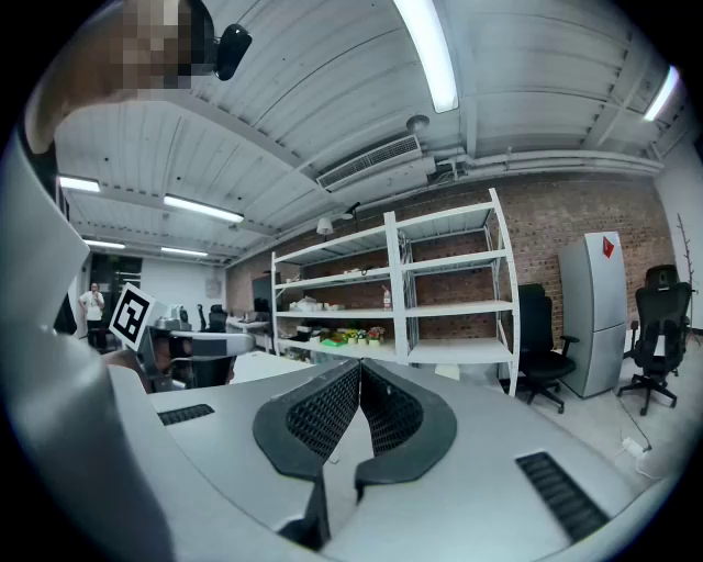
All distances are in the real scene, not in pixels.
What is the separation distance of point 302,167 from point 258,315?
3378 millimetres

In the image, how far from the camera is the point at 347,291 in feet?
8.524

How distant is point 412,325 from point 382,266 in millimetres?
894

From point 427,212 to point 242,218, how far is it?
2829 millimetres

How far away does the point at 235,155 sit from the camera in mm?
1479

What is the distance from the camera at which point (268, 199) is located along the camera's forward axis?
2.518m

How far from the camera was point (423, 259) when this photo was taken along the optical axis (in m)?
2.015

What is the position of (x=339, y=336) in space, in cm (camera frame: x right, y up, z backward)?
(-22.7, -79.6, -220.9)

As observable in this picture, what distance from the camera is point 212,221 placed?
9.080 feet

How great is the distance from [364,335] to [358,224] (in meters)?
1.682

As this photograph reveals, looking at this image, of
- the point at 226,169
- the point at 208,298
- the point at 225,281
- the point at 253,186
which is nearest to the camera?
the point at 226,169

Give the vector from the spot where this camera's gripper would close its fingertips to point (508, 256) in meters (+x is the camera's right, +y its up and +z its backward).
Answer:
(1.209, 0.232, -0.932)

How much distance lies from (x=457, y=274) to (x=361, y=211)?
5.595 feet

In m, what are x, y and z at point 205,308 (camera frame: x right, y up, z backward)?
(-5.613, -1.128, -4.884)

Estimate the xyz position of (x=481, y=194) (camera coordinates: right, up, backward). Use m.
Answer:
(1.580, 1.063, -1.667)

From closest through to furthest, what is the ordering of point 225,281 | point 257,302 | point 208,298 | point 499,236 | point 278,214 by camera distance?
point 499,236, point 278,214, point 257,302, point 208,298, point 225,281

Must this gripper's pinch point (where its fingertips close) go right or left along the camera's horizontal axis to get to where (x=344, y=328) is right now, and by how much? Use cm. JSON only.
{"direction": "left", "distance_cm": 17.9}

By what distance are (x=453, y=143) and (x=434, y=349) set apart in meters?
2.395

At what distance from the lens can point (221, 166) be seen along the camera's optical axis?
5.146 feet

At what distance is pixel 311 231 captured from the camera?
10.323ft

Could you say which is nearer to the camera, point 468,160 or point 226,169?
point 468,160

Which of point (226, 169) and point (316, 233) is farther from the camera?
point (316, 233)

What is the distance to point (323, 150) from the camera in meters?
1.464

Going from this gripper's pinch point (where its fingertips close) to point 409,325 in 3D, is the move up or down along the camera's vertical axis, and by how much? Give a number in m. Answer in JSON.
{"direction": "down", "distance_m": 0.539}

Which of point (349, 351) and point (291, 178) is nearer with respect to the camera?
point (349, 351)

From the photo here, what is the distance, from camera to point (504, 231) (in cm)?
105.4

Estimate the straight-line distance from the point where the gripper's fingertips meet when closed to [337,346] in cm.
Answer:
201.7
